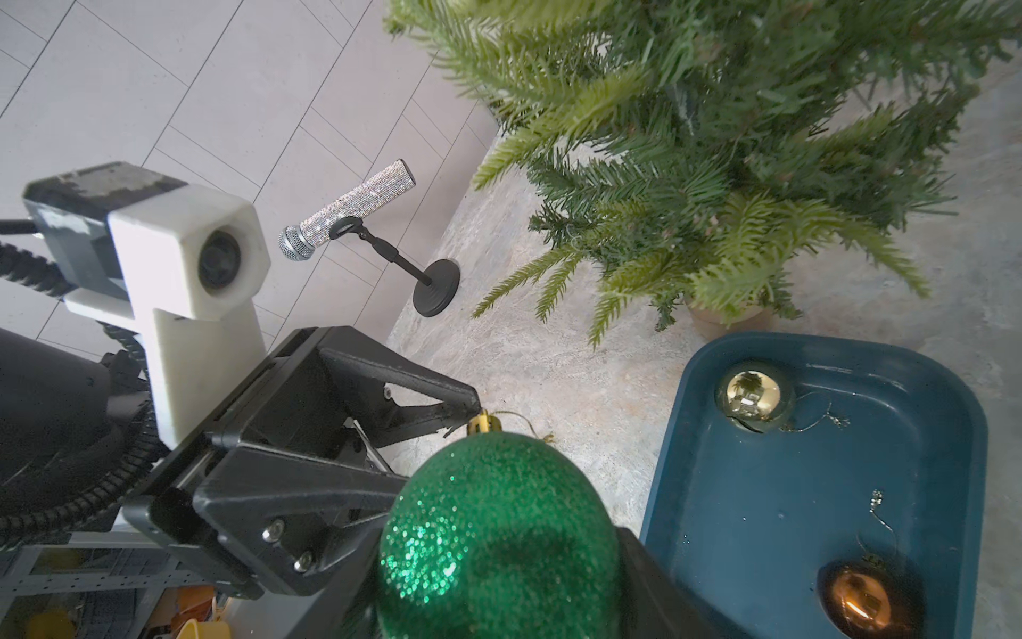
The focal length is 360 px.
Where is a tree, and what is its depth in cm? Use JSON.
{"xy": [700, 91], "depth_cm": 14.4}
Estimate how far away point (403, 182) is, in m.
0.530
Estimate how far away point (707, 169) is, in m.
0.165
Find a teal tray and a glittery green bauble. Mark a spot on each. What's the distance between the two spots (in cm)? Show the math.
Teal tray: pixel (757, 509), depth ≈ 30.8 cm
Glittery green bauble: pixel (498, 542), depth ≈ 7.7 cm
Offset across the image ≈ 24.6 cm
Depth offset = 30.8 − 7.7 = 23.1 cm
Distance = √(offset across the image² + depth offset²) = √(24.6² + 23.1²) = 33.7 cm
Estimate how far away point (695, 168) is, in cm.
17.4
